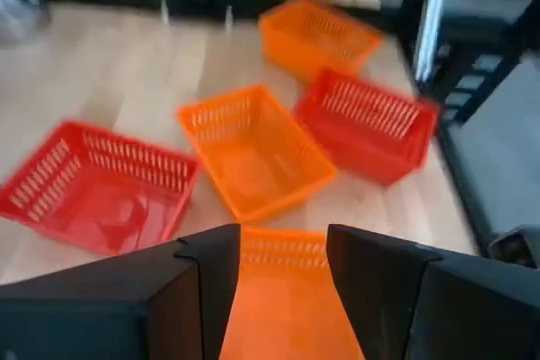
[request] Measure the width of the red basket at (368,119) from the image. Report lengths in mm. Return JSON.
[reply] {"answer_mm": 163}
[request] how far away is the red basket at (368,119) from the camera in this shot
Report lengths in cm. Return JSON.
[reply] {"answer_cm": 44}
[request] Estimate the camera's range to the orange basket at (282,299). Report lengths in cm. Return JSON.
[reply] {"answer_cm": 31}
